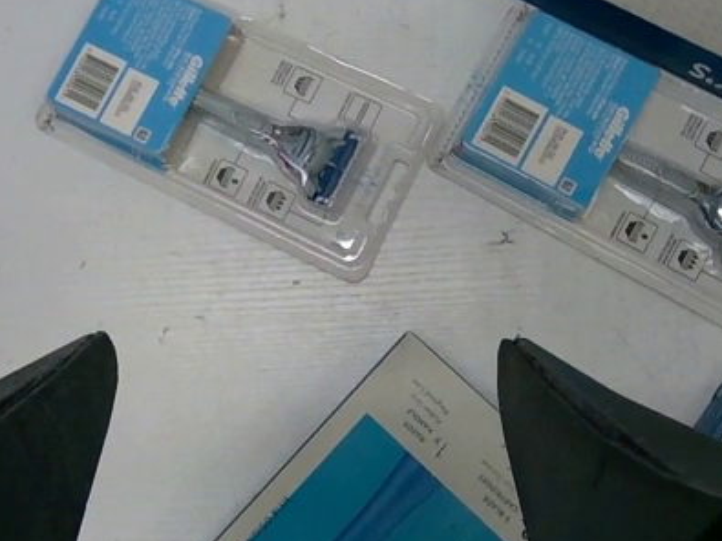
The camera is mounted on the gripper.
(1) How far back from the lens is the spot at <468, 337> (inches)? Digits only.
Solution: 14.1
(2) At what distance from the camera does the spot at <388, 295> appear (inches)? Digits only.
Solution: 14.3
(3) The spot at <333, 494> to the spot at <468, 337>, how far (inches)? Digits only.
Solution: 4.0
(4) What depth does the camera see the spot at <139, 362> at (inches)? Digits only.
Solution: 14.2
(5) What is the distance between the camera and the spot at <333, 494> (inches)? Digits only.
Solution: 12.5
